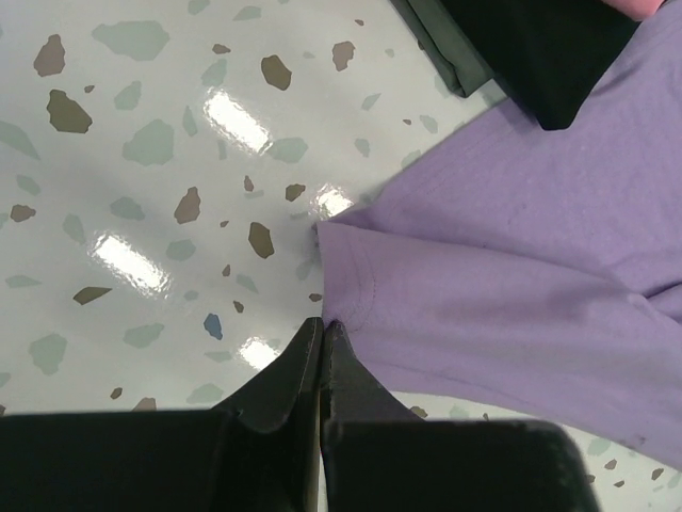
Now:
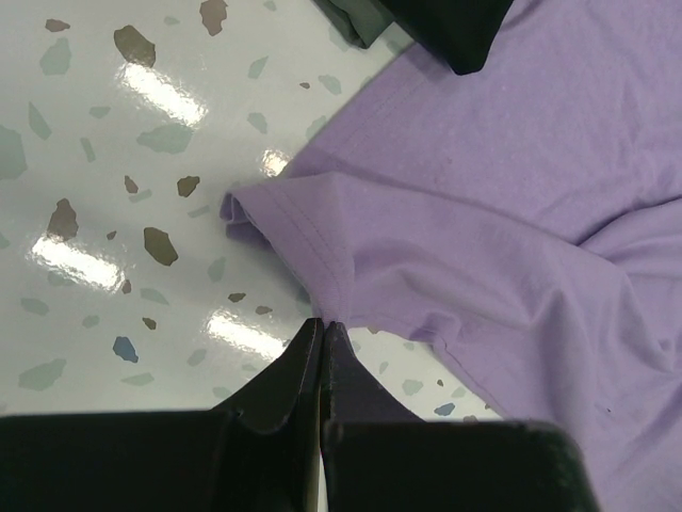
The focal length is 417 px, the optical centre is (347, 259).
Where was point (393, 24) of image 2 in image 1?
[491, 80]
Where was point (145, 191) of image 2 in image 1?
[259, 191]
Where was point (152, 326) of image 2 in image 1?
[240, 310]
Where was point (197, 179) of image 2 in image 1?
[303, 188]
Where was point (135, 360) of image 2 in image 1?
[220, 337]
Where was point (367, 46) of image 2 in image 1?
[466, 96]
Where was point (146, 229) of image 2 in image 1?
[253, 224]
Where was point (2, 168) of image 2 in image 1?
[154, 154]
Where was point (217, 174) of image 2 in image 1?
[320, 186]
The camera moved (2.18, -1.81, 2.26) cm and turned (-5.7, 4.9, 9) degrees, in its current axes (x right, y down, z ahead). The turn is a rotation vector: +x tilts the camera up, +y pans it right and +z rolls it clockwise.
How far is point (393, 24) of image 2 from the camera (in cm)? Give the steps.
Same point in image 1: (491, 80)
Lens distortion: small
Without the rotation = (491, 80) rotated by (5.7, -4.9, -9) degrees = (425, 15)
Shift in x = 425 - 393 = 32 px
Pixels from centre = 425 - 347 = 78 px
Depth = (focal length · move right - pixels from centre · move ahead) / shift = (417 · 2.18 - 78 · 2.26) / 32 = (909.06 - 176.28) / 32 = 732.78 / 32 = 22.9 cm
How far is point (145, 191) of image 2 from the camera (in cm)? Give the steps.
Same point in image 1: (259, 191)
Lens distortion: small
Without the rotation = (259, 191) rotated by (5.7, -4.9, -9) degrees = (205, 164)
Shift in x = 205 - 145 = 60 px
Pixels from centre = 205 - 347 = -142 px
Depth = (focal length · move right - pixels from centre · move ahead) / shift = (417 · 2.18 - (-142) · 2.26) / 60 = (909.06 - (-320.92)) / 60 = 1229.98 / 60 = 20.5 cm
